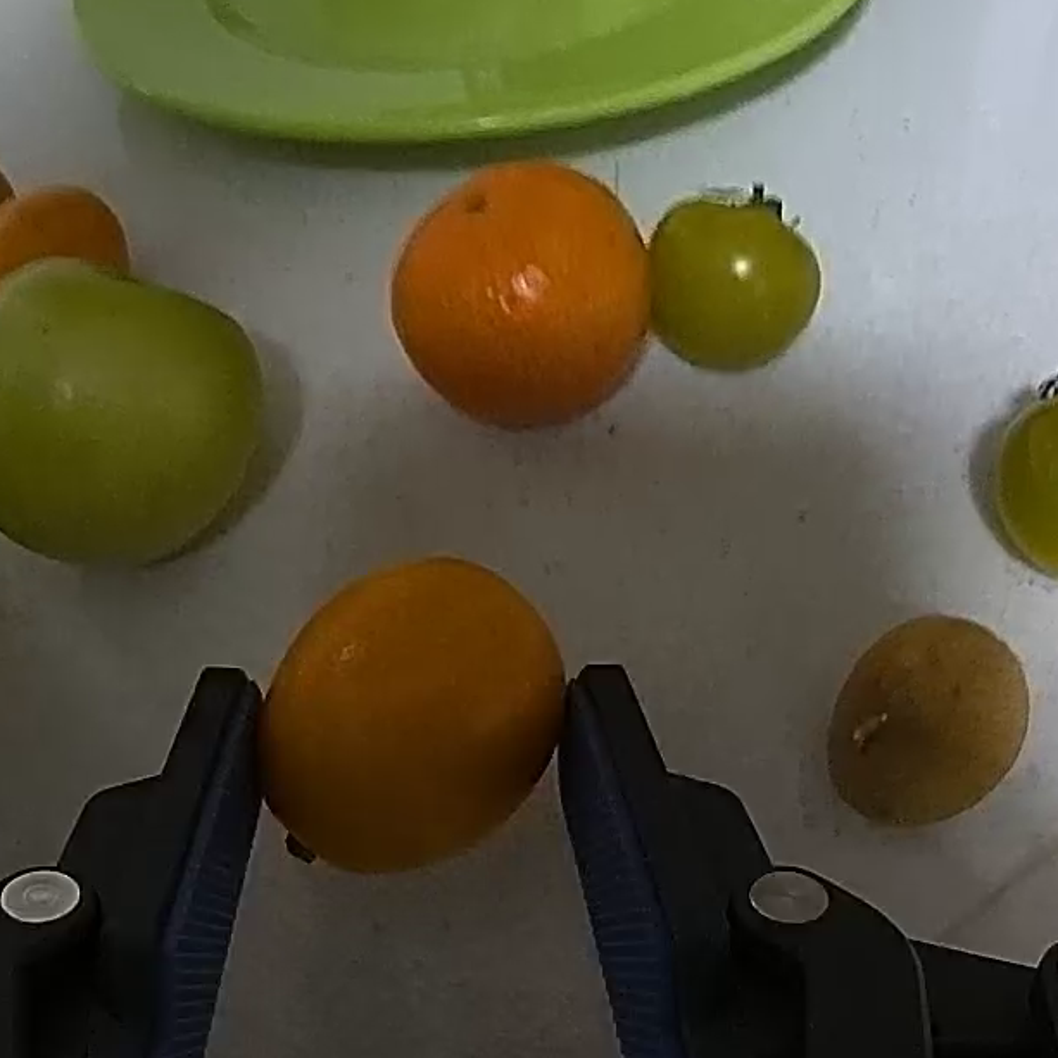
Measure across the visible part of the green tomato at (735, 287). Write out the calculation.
True span ≈ 2.8 cm
Edges: (733, 198), (737, 370)
Apparent span = √((737 − 733)² + (370 − 198)²) = 172 px
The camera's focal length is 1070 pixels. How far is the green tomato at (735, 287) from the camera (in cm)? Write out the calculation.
Distance from the camera = focal length × true span / apparent span = 1070 × 2.8 / 172 = 17.4 cm
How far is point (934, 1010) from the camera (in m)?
0.06
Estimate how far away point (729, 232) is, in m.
0.16
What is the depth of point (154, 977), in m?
0.07
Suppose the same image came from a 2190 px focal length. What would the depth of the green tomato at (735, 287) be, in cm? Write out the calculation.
Distance from the camera = focal length × true span / apparent span = 2190 × 2.8 / 172 = 35.7 cm
